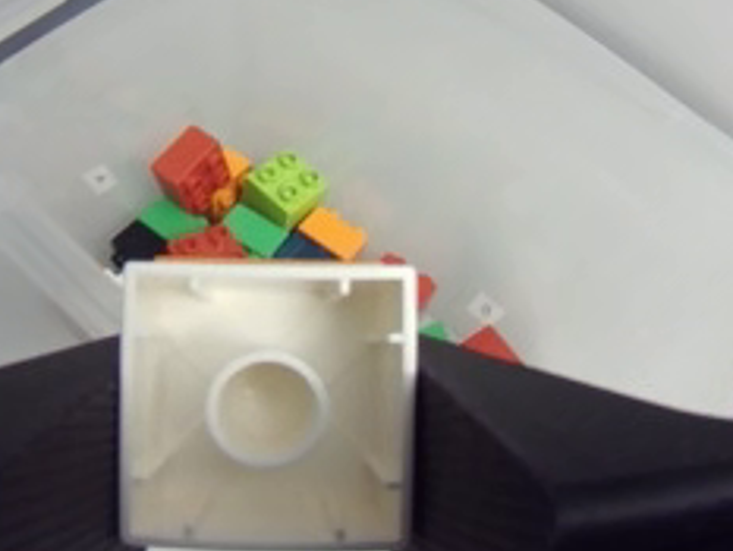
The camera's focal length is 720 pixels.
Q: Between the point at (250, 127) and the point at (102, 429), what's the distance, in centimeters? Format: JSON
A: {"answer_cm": 31.9}
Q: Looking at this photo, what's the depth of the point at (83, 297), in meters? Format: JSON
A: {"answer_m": 0.175}
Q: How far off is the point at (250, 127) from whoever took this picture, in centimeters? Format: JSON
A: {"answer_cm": 37.3}
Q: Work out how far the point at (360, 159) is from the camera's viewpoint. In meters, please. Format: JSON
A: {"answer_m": 0.346}
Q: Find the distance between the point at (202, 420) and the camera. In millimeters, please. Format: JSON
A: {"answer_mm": 82}
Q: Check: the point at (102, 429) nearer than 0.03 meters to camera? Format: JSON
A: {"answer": false}
